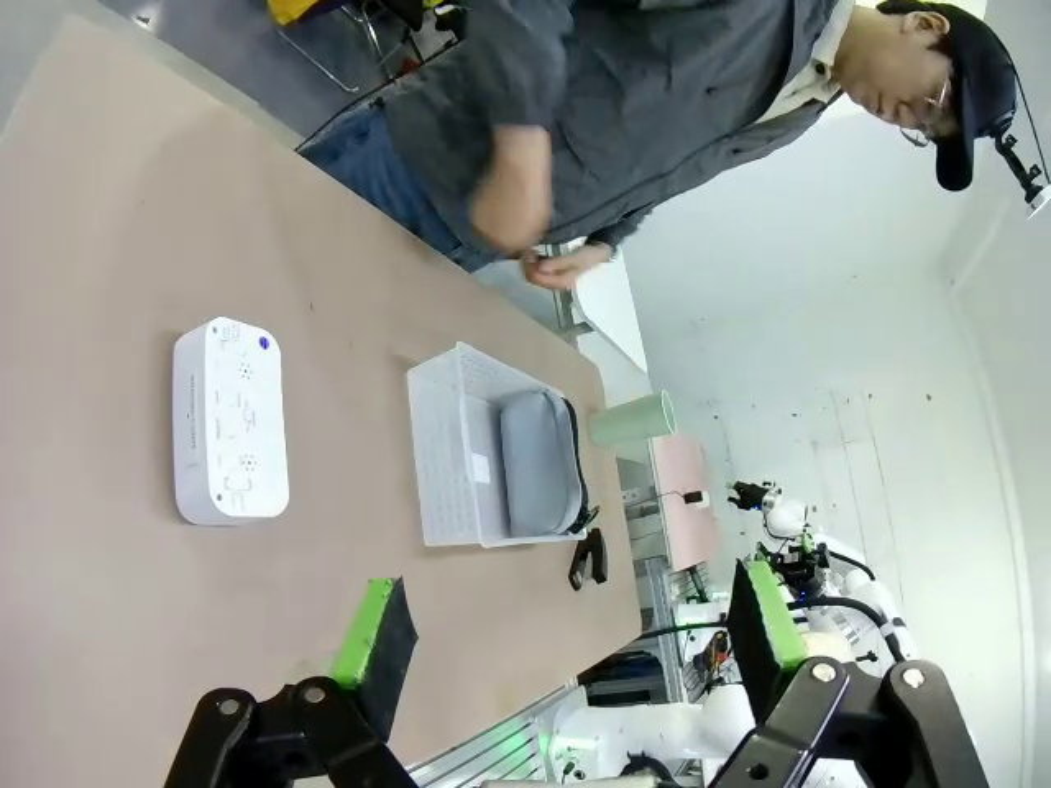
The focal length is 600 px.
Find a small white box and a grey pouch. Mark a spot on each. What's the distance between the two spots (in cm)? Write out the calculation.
Small white box: pixel (227, 411), depth ≈ 36.0 cm
Grey pouch: pixel (537, 419), depth ≈ 77.7 cm
Gap across the image ≈ 21.3 cm
Depth gap = 77.7 - 36.0 = 41.7 cm
Straight-line distance = √(gap across the image² + depth gap²) = √(21.3² + 41.7²) = 46.8 cm
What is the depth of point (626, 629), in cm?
108.5
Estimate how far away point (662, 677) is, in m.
2.045
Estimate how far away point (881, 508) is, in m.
2.877
